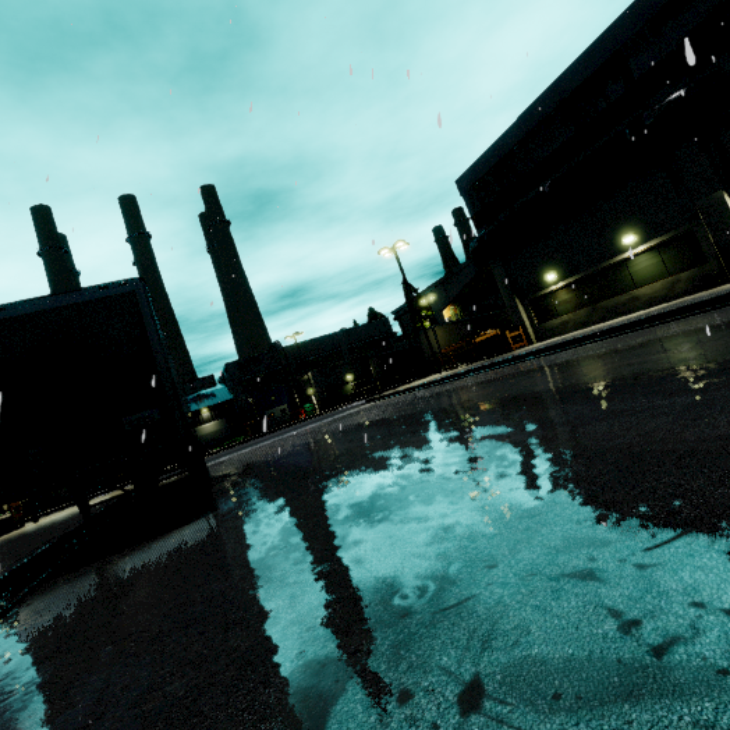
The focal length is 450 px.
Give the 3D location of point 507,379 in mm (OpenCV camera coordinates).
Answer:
(3843, 370, 12174)

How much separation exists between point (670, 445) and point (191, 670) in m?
3.16

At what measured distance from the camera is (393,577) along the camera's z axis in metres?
2.55

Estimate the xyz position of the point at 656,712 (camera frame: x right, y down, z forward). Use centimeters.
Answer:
(75, 89, 122)

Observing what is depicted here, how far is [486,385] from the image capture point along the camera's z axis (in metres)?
12.7

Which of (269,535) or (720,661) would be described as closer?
(720,661)

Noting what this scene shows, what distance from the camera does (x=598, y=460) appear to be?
10.7 ft

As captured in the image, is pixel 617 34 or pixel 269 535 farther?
pixel 617 34

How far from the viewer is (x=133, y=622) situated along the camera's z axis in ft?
11.0

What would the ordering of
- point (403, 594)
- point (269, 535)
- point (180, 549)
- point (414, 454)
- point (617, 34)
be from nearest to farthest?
point (403, 594) → point (269, 535) → point (180, 549) → point (414, 454) → point (617, 34)

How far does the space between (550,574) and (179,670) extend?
190 cm

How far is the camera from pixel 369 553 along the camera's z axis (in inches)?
119

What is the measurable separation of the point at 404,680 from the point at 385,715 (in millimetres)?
156

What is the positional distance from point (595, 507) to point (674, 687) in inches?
52.2

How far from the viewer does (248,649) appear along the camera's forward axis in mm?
2316

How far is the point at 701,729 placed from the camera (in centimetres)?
114

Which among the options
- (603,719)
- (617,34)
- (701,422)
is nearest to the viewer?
(603,719)

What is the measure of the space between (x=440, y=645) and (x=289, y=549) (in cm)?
220

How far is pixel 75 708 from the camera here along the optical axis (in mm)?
2345

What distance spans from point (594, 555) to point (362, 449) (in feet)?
21.3

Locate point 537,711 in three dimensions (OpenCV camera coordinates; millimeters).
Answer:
(490, 986, 1356)

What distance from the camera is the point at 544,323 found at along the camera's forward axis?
80.8 ft

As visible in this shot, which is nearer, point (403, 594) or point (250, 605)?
point (403, 594)
